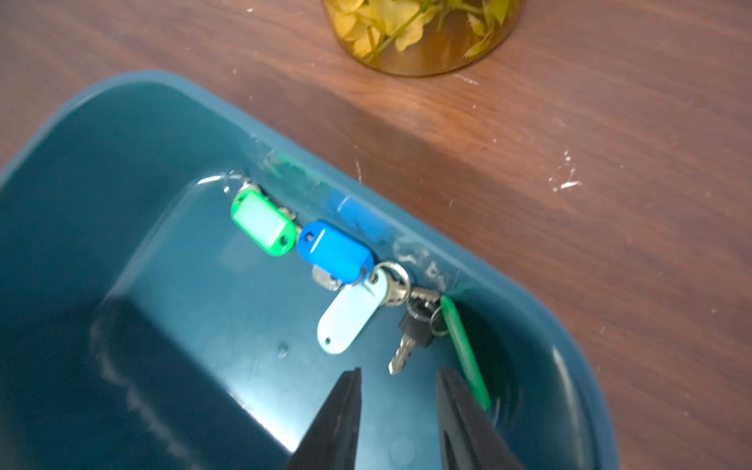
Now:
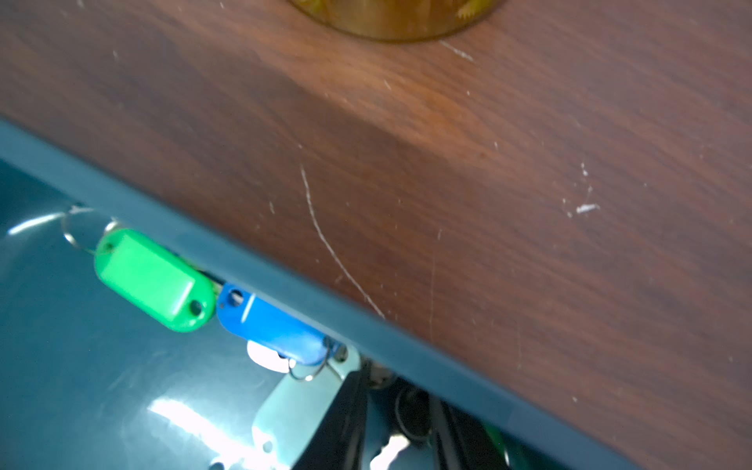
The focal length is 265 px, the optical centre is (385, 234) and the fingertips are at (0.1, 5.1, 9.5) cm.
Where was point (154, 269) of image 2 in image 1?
[263, 215]
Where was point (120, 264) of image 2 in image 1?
[244, 210]
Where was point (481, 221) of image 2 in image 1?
[482, 194]
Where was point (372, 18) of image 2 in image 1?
[407, 63]
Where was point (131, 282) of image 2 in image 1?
[249, 221]
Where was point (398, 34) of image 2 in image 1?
[424, 72]
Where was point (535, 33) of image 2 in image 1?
[526, 61]
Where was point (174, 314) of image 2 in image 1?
[271, 244]
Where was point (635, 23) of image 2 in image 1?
[611, 47]
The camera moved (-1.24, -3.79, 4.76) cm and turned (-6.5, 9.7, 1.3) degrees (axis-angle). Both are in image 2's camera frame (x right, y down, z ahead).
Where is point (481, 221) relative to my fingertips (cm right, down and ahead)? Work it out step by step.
Match in image 1: (482, 194)
Lens distortion: small
Corrected for the turn = (482, 194) rotated by (6.5, -9.7, -1.3) degrees = (434, 163)
Shift in y = 163 - 221 = -58 px
Pixels from centre = 163 - 234 = -71 px
Depth = (focal length * move down - pixels from centre * move ahead) / shift = (265 * (-3.79) - (-71) * 4.76) / (-58) = (-1004.35 - (-337.96)) / (-58) = -666.39 / (-58) = 11.5 cm
Right of the camera = (x - centre x) * depth / focal length = (481 - 385) * 11.5 / 265 = 4.2 cm
Down from the camera = (y - centre y) * depth / focal length = (221 - 234) * 11.5 / 265 = -0.6 cm
Offset = (right, down, depth) - fingertips = (4.2, -0.6, 11.5) - (0.1, 5.1, 9.5) = (4.1, -5.7, 2.0) cm
Would closing now pinch that exact spot? no
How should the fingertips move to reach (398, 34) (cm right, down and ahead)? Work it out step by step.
Match in image 1: (424, 72)
Lens distortion: small
Corrected for the turn = (424, 72) rotated by (6.5, -9.7, -1.3) degrees = (376, 29)
Shift in x = 376 - 398 = -22 px
Pixels from centre = 376 - 385 = -9 px
Depth = (focal length * move right - pixels from centre * move ahead) / shift = (265 * (-1.24) - (-9) * 4.76) / (-22) = (-328.6 - (-42.84)) / (-22) = -285.76 / (-22) = 13.0 cm
Right of the camera ≈ 0.6 cm
Down from the camera ≈ -9.2 cm
Offset = (right, down, depth) - fingertips = (0.6, -9.2, 13.0) - (0.1, 5.1, 9.5) = (0.5, -14.3, 3.5) cm
Would closing now pinch that exact spot? no
